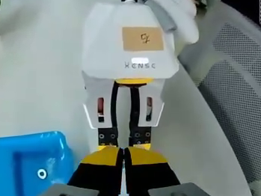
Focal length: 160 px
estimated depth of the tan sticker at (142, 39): 4 inches.
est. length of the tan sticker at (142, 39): 1 inch.
